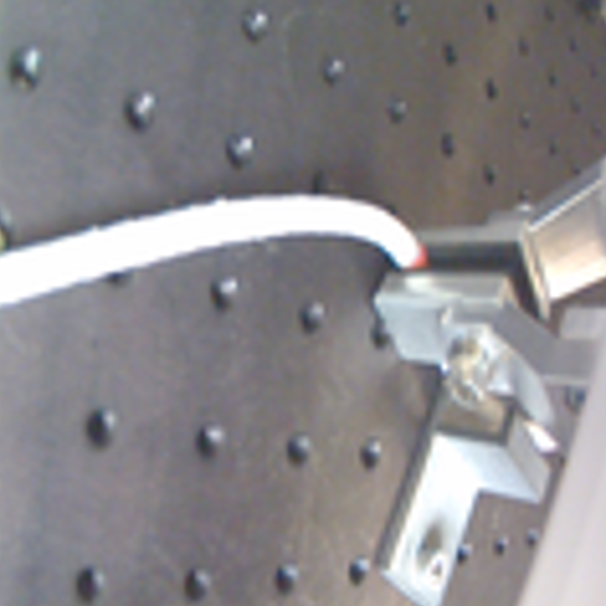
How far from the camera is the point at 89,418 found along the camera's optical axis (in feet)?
0.33

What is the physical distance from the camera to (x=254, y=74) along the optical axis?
0.12 metres

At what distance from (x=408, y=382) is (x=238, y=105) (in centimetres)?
7.5

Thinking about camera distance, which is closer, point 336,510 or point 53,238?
point 53,238

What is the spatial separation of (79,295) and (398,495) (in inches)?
3.83

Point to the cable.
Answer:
[197, 243]

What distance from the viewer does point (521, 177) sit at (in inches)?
7.64

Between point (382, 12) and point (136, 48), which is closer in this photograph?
point (136, 48)

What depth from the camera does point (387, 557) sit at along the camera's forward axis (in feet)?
0.47

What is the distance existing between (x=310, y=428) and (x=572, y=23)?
21.0 centimetres

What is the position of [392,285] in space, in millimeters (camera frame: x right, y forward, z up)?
(23, 136, 3)

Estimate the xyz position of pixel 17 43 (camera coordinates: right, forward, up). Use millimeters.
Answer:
(-55, 90, 38)

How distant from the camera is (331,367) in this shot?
135 millimetres

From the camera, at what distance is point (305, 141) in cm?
13.1

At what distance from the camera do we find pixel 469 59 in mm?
176

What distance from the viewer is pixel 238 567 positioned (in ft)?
0.39

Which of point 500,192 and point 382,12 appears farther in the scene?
point 500,192

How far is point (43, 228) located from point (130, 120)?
0.03 m
